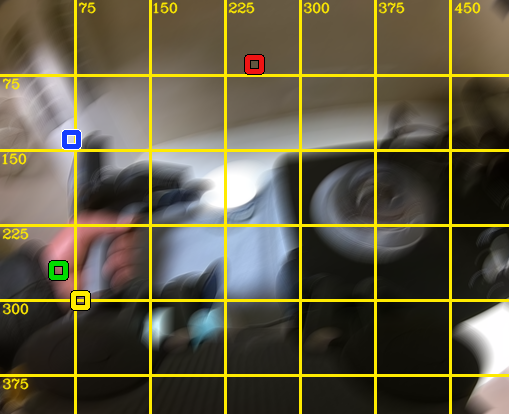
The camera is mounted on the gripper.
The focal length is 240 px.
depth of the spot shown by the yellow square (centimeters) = 19.8
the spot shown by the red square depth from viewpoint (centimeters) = 44.7
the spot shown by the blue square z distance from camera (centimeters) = 40.8
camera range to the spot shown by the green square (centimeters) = 18.7
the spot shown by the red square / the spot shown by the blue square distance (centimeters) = 44.8
